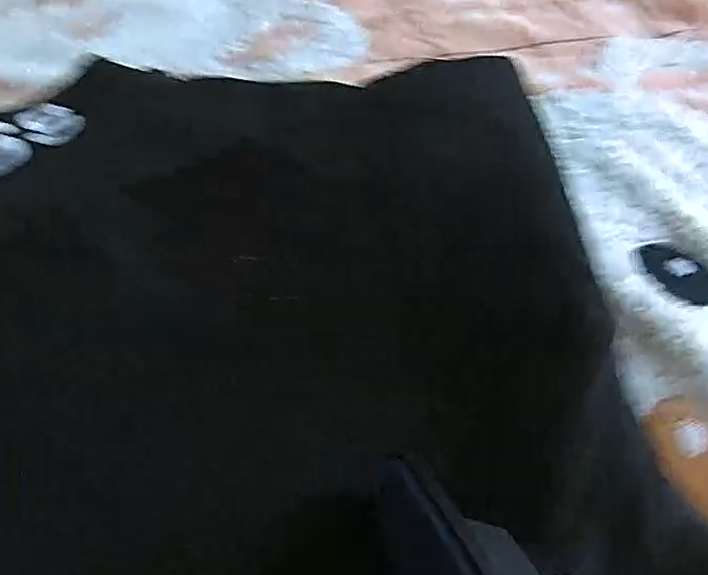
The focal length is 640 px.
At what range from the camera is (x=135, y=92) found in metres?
0.207

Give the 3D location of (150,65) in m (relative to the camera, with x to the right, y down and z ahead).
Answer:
(-0.083, -0.096, 0.253)

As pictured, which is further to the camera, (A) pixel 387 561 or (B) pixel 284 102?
(B) pixel 284 102

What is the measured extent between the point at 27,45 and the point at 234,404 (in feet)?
0.800

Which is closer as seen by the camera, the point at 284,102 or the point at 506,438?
the point at 506,438

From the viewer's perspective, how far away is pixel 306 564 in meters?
0.114

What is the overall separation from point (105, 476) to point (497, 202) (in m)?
0.114

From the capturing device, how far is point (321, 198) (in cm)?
16.9

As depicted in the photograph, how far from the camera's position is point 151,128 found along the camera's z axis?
19.5 centimetres

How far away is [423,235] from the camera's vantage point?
6.26 inches

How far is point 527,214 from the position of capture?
15.8 cm

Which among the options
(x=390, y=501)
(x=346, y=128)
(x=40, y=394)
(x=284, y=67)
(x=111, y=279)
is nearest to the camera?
(x=390, y=501)

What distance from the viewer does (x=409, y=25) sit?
0.265m

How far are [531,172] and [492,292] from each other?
3.9 centimetres

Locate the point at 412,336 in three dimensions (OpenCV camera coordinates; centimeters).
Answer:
(1.3, 1.1, 14.4)

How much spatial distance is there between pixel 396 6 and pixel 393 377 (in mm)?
203

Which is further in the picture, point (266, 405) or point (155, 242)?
point (155, 242)

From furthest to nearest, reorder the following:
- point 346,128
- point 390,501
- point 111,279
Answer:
1. point 346,128
2. point 111,279
3. point 390,501

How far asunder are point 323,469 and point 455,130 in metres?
0.100

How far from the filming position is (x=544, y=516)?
0.117m

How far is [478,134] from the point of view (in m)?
0.174

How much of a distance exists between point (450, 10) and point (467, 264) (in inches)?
6.76

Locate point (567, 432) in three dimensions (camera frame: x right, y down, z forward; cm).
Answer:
(4.6, 2.9, 12.6)
